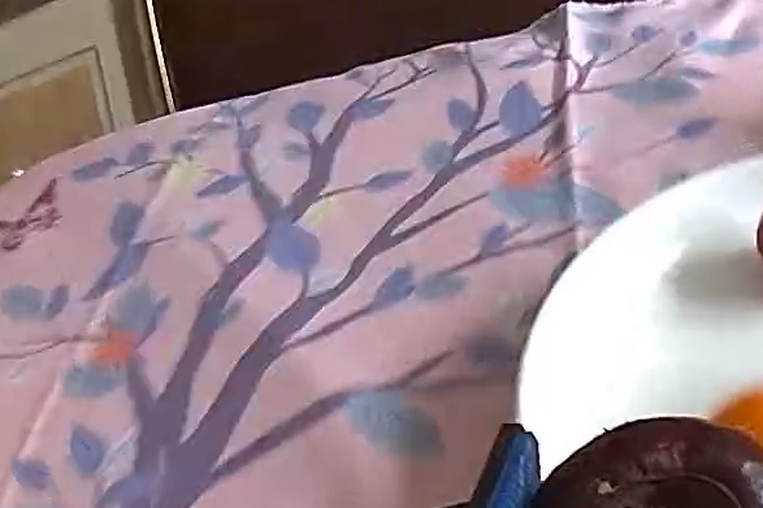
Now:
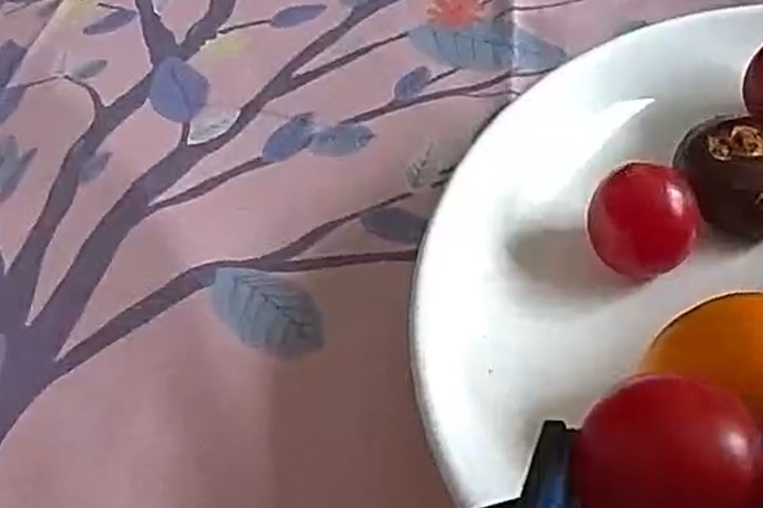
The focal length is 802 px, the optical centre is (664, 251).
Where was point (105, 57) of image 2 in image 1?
[222, 218]
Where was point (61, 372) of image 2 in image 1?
[219, 478]
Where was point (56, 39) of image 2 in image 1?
[171, 201]
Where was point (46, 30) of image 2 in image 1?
[160, 193]
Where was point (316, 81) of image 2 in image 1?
[412, 238]
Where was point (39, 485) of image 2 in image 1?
out of view
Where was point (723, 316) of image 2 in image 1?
[746, 407]
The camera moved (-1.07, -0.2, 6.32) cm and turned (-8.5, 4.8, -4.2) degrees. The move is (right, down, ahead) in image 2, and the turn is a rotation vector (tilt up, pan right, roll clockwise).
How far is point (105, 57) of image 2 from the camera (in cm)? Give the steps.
Match in image 1: (222, 218)
Lens distortion: too large to triangulate
Depth by eye: about 30.1 cm
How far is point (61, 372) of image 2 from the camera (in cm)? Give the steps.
Match in image 1: (219, 478)
Lens distortion: too large to triangulate
Depth by eye: about 19.0 cm
